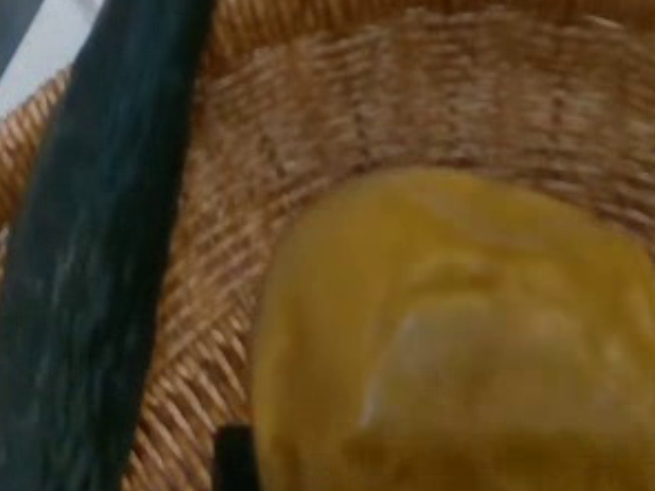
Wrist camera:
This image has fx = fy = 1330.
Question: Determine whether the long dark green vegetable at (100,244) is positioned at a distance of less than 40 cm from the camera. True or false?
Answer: True.

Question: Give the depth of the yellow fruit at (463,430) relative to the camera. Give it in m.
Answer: 0.136

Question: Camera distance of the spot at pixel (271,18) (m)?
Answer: 0.296

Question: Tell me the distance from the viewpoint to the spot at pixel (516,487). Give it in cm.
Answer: 13.7

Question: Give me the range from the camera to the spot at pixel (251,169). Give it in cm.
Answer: 33.3

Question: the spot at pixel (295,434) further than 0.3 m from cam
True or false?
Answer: False.

